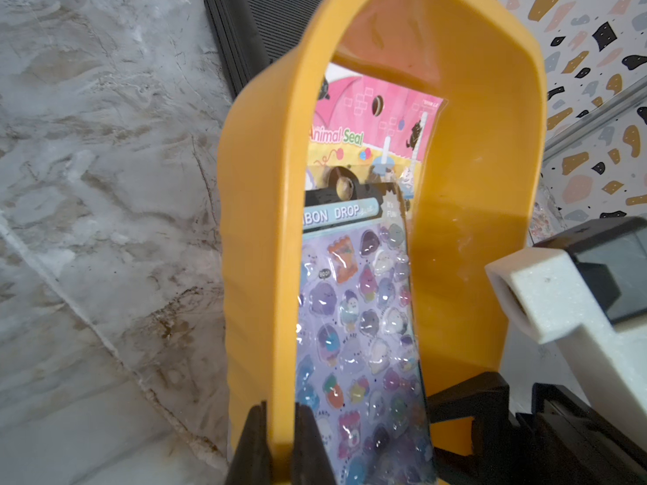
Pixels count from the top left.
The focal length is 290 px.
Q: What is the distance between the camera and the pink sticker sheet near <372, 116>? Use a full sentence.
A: From where the picture was taken, the pink sticker sheet near <372, 116> is about 0.144 m away.
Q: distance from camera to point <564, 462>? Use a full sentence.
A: Seen from the camera, point <564, 462> lies at a depth of 0.125 m.
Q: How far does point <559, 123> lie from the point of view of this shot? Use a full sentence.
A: From the viewpoint of this photo, point <559, 123> is 0.789 m away.
